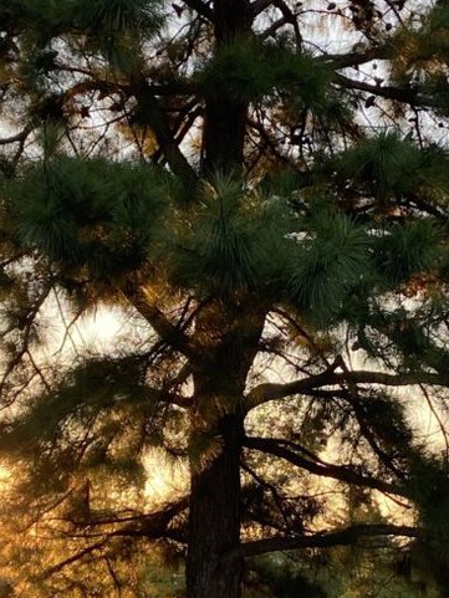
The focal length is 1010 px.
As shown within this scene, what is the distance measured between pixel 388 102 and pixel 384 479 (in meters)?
2.62

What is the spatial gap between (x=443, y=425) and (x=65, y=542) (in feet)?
10.8

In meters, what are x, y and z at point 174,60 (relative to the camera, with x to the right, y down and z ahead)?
(-0.33, -1.59, 6.86)

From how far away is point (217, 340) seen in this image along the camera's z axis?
5552 millimetres

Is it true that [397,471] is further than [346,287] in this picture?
Yes

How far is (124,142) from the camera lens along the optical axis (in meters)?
7.51

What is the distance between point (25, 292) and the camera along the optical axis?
5.68 metres

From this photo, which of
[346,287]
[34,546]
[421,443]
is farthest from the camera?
[34,546]

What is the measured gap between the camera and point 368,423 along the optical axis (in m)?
7.02

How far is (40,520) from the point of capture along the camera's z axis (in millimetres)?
7425

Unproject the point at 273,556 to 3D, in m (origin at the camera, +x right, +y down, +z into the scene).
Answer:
(0.42, 2.25, 8.76)

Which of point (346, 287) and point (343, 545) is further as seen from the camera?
point (343, 545)

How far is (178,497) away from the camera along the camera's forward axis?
27.3 ft

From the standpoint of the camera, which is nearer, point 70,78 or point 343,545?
point 70,78

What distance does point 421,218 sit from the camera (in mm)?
5606

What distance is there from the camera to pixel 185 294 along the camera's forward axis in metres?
4.87

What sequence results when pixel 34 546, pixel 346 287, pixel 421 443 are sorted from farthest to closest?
pixel 34 546 > pixel 421 443 > pixel 346 287

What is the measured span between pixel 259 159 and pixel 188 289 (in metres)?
3.19

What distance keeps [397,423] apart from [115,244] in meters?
2.79

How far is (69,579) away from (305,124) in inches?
165

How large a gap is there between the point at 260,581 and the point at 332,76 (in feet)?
15.3

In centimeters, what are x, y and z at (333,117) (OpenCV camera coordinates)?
(69, -115, 649)

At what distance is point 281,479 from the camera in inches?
333
